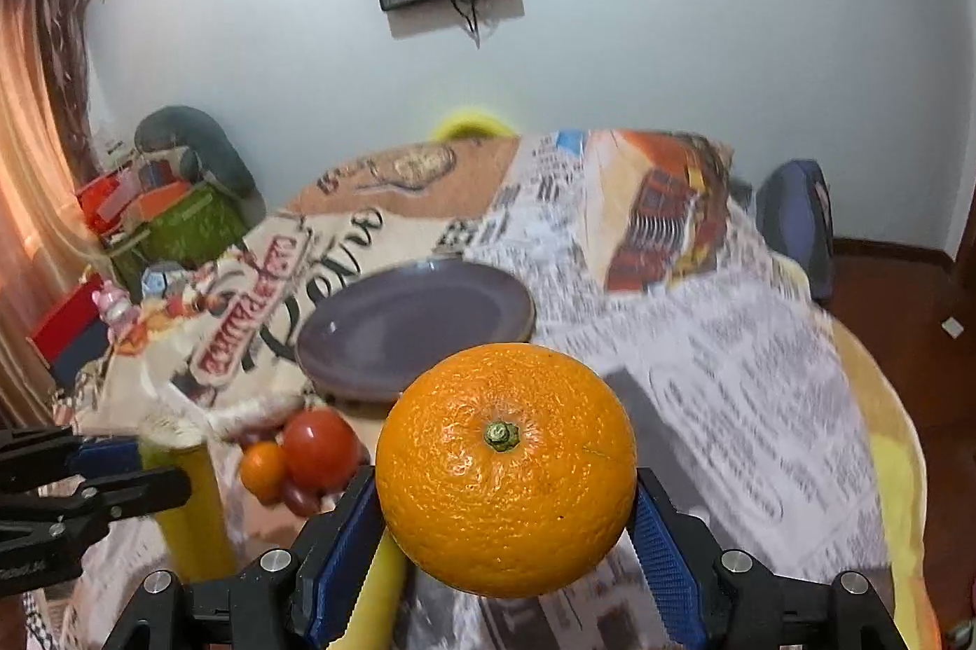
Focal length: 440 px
Does the red tomato at 322,447 sit sideways between the small orange at 505,459 and the image's left edge?
(A) no (B) yes
B
If an outpainting tool extended the scene outward past the red tomato at 322,447, away from the small orange at 505,459, which border would grow, right or left?
(A) left (B) right
A
